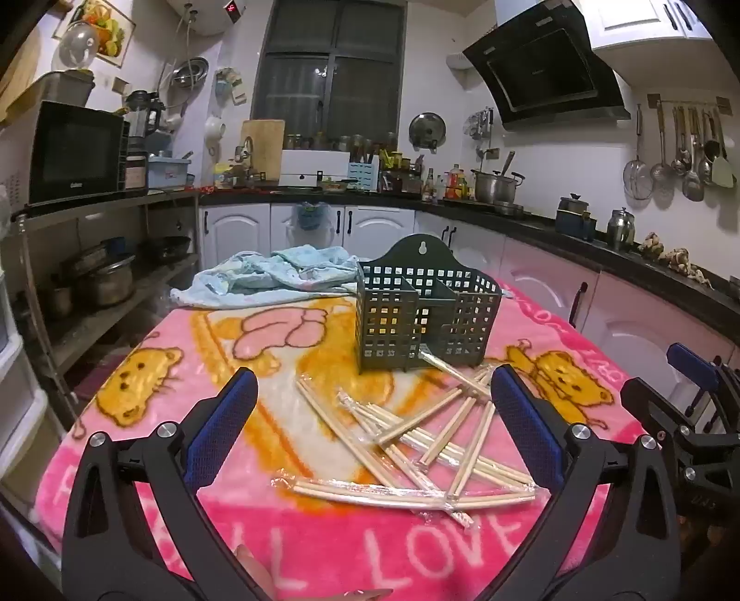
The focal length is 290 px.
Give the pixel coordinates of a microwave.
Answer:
(74, 152)

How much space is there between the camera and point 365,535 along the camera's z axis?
14.8 centimetres

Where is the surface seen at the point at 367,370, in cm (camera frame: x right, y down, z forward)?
(-0.3, 9.4, 34.7)

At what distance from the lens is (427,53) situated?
1.694m

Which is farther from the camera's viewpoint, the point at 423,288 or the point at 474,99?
the point at 474,99

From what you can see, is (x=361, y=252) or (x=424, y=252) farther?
(x=361, y=252)

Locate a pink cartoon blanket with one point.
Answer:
(185, 370)

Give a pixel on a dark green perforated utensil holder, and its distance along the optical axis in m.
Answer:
[423,314], 0.334 m

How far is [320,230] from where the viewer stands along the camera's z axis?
5.027ft

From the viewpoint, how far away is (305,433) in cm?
24.1

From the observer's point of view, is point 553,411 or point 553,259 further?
point 553,259

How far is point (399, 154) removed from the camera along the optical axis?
190.2 cm

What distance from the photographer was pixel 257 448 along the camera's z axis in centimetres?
21.4

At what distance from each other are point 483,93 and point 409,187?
99.6 cm

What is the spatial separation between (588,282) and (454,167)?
4.659ft

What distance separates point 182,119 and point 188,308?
1684 millimetres

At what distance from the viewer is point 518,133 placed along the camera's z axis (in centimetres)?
137.3

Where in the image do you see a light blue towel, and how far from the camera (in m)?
(268,277), 0.548 m

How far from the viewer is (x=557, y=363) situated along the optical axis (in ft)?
1.232

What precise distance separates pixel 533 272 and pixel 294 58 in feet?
7.708

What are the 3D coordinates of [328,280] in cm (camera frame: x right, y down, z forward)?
(-8.1, -2.7, 56.4)
